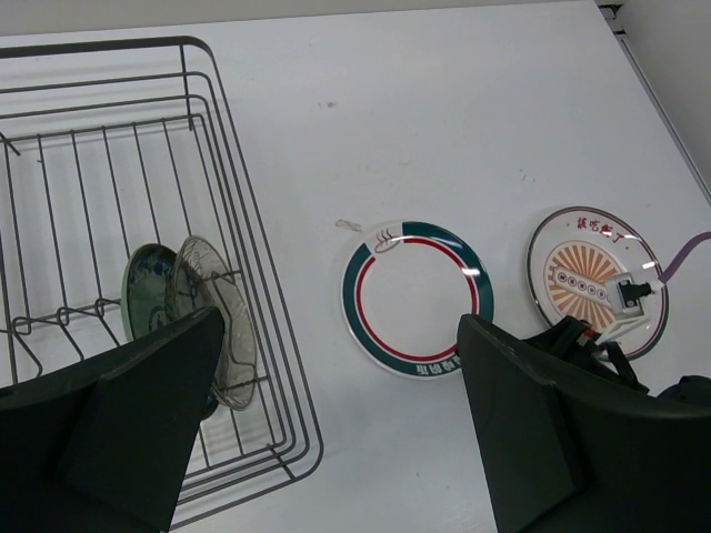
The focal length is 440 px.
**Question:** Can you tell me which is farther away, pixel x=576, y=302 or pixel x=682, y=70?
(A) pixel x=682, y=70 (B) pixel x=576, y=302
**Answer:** (A)

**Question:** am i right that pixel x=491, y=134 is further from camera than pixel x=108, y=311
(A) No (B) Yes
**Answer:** (B)

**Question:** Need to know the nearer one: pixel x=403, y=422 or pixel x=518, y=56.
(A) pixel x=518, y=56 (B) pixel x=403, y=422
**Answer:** (B)

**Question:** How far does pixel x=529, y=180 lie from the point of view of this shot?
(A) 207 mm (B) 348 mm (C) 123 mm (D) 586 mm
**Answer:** (D)

